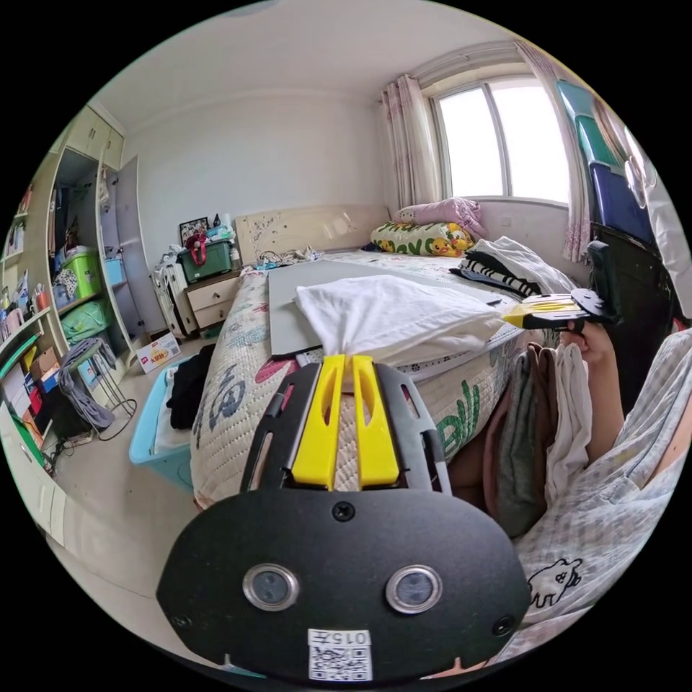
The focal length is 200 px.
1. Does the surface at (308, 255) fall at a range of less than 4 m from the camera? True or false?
True.
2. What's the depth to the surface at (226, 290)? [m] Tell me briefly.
Estimated at 2.29 m.
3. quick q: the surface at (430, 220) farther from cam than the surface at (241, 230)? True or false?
False.
